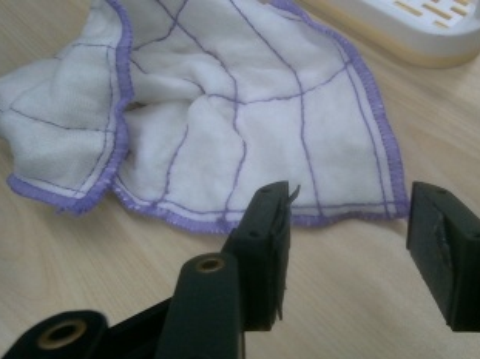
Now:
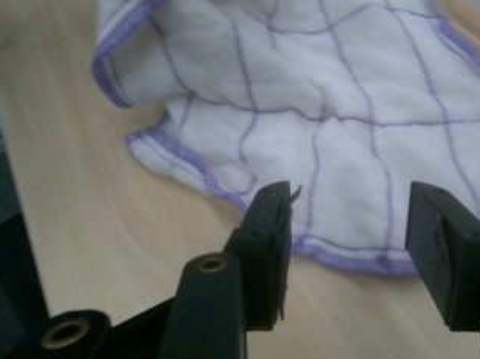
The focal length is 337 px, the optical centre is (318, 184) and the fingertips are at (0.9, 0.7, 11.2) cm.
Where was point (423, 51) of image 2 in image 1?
[264, 31]
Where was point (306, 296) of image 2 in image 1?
[145, 255]
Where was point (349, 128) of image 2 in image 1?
[212, 104]
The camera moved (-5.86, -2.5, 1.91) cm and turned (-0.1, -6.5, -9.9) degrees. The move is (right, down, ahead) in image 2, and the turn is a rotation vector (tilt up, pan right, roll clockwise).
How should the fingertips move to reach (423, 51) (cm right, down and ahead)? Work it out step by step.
Same point in image 1: (264, 31)
Lens distortion: small
Corrected for the turn = (264, 31) rotated by (0.1, 6.5, 9.9) degrees = (329, 28)
Disparity in x = 329 - 423 = -94 px
Pixels from centre = 329 - 318 = 11 px
Depth = (focal length * move right - pixels from centre * move ahead) / disparity = (337 * (-5.86) - 11 * 1.91) / (-94) = (-1974.82 - 21.01) / (-94) = -1995.83 / (-94) = 21.2 cm
Right of the camera = (x - centre x) * depth / focal length = (423 - 318) * 21.2 / 337 = 6.6 cm
Down from the camera = (y - centre y) * depth / focal length = (51 - 184) * 21.2 / 337 = -8.4 cm
From the fingertips = (right, down, depth) - fingertips = (6.6, -8.4, 21.2) - (0.9, 0.7, 11.2) = (5.7, -9.1, 10.0) cm
Between the fingers? no
